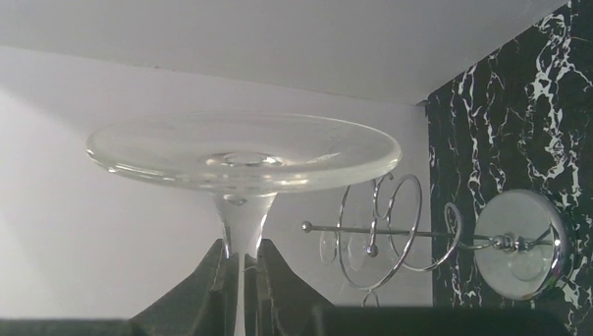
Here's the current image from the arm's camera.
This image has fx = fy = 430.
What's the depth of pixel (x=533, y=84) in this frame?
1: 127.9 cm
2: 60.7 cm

2

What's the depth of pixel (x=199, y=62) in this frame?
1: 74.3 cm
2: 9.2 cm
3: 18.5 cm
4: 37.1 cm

1

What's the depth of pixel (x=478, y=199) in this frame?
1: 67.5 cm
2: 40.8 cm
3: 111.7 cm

1

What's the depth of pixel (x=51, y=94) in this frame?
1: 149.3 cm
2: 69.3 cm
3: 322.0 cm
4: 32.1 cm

2

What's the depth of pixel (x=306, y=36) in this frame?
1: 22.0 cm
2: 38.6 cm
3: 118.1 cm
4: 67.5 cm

4

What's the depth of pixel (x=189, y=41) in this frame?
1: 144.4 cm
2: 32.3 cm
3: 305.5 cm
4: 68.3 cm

4

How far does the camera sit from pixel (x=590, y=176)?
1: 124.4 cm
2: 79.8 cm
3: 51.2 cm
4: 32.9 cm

3

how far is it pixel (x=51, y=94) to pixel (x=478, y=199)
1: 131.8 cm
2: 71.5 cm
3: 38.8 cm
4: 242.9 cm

2

